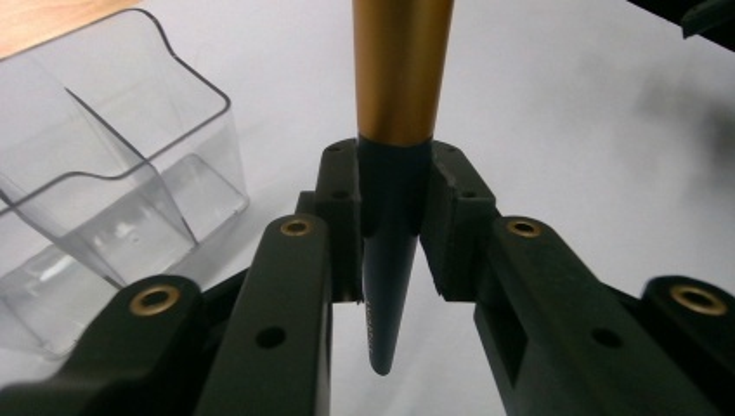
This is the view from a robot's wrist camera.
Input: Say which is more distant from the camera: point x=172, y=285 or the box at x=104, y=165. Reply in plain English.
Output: From the camera's viewpoint, the farther of point x=172, y=285 and the box at x=104, y=165 is the box at x=104, y=165.
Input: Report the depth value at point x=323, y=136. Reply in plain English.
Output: Point x=323, y=136 sits 27.4 cm from the camera.
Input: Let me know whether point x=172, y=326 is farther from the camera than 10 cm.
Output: nope
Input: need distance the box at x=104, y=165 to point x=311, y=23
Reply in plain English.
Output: Measured point to point, the box at x=104, y=165 and point x=311, y=23 are 21.6 cm apart.
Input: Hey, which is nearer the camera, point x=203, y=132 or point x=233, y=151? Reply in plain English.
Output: Between point x=203, y=132 and point x=233, y=151, the one more in the foreground is point x=203, y=132.
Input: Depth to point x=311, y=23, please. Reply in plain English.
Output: Seen from the camera, point x=311, y=23 lies at a depth of 33.6 cm.
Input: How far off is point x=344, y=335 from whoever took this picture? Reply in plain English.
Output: Seen from the camera, point x=344, y=335 lies at a depth of 20.8 cm.
